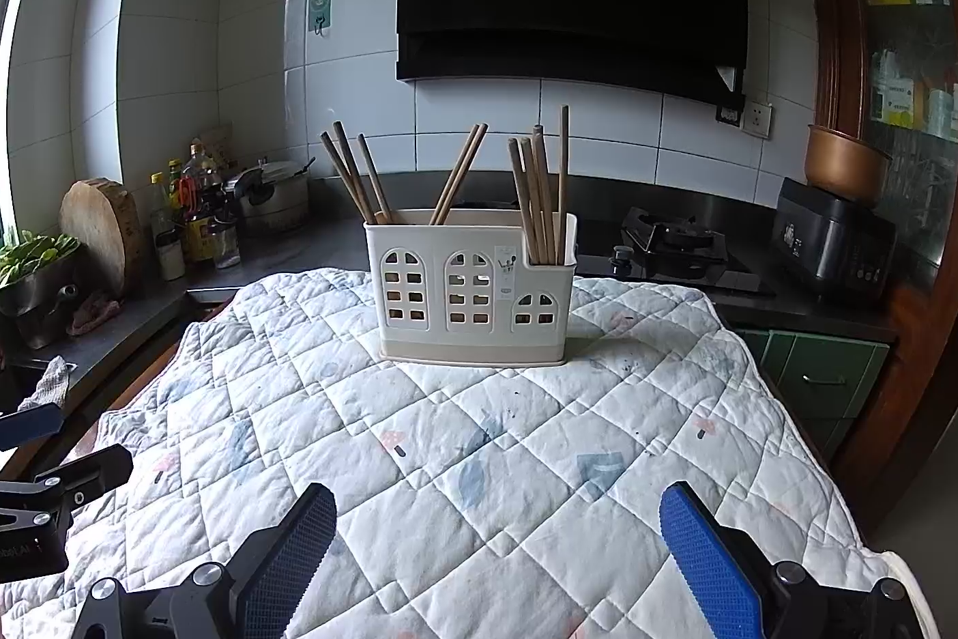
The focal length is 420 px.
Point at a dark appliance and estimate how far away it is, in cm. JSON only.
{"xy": [835, 244], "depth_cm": 62.9}
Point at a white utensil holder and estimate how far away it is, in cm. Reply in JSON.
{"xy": [460, 293], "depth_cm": 38.2}
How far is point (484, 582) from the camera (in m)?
0.228
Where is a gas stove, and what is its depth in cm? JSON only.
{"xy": [645, 247], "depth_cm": 83.2}
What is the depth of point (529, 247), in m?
0.348
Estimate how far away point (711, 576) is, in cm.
7.7
